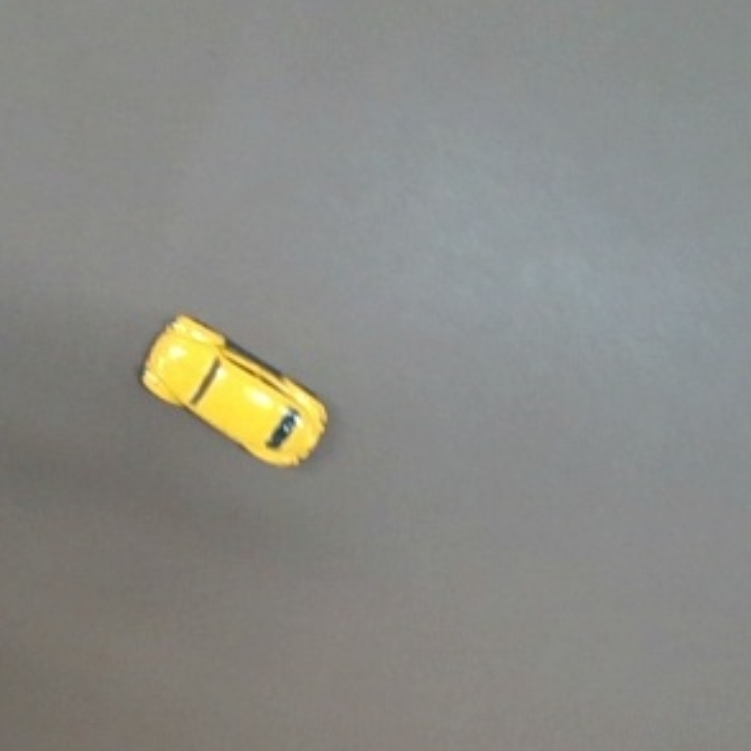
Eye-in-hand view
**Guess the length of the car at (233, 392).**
I'd say 10.5 cm.

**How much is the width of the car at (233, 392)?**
I'd put it at 4.2 cm.

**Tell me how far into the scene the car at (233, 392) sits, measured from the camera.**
It's 53.2 cm away.

